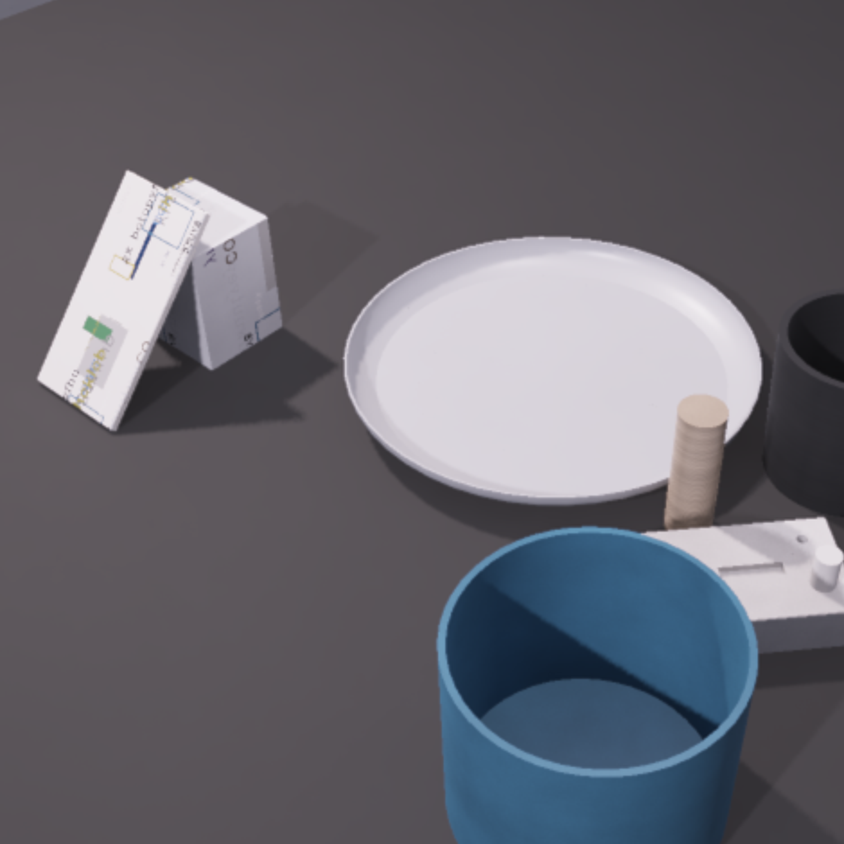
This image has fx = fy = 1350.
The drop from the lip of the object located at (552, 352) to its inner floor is 1.6 centimeters.
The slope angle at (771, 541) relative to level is 0°.
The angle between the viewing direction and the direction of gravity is 49°.
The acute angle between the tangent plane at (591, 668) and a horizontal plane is 90°.
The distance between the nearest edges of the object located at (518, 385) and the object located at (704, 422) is 0.5 centimeters.
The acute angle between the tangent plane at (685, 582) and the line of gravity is 0°.
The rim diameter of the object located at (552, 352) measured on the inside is 22.0 centimeters.
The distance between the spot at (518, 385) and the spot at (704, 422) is 15.3 centimeters.
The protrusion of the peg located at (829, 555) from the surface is 1.8 centimeters.
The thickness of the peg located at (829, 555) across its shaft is 1.2 centimeters.
